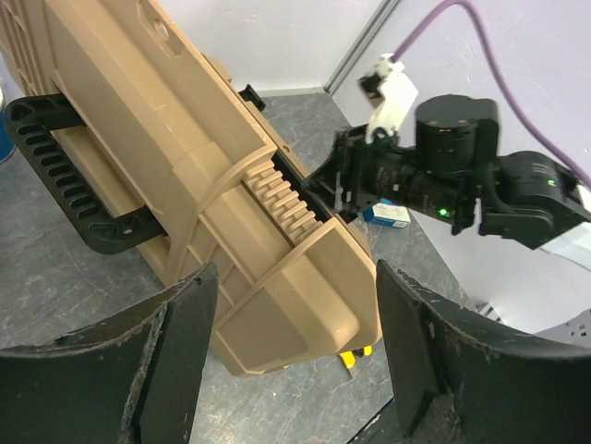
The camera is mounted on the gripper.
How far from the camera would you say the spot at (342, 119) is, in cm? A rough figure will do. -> ~100 cm
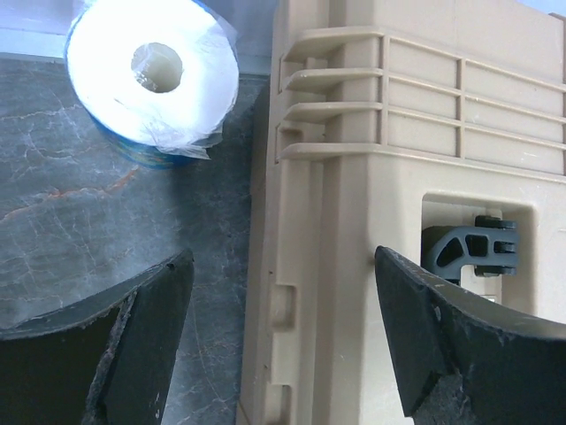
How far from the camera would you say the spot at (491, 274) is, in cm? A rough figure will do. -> ~18 cm
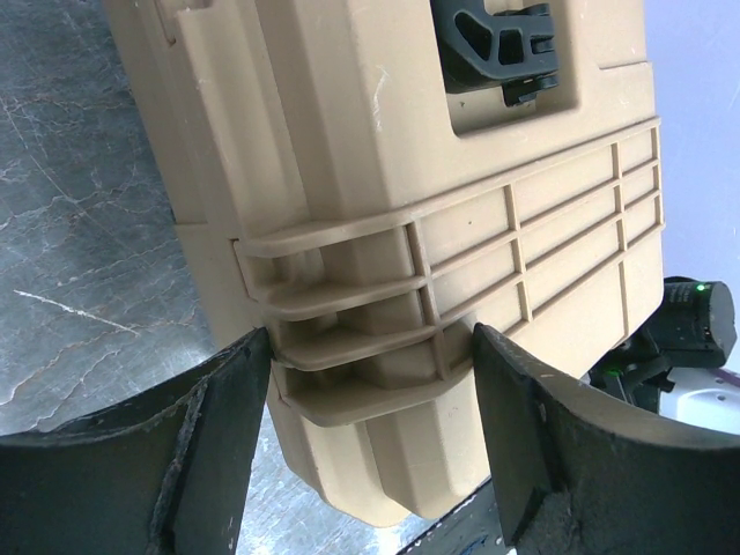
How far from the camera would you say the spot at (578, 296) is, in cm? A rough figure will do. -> ~19 cm
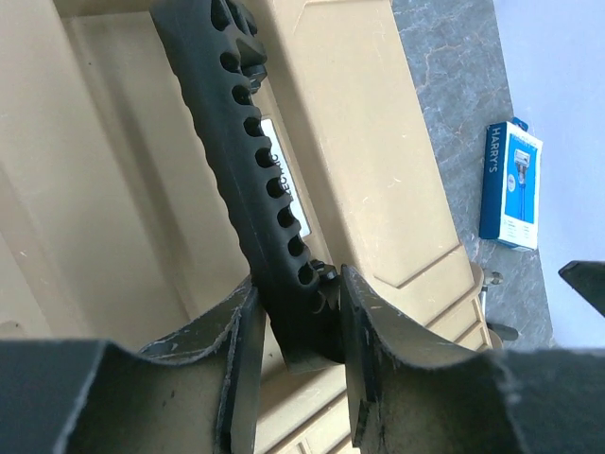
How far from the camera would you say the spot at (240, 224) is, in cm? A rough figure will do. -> ~12 cm
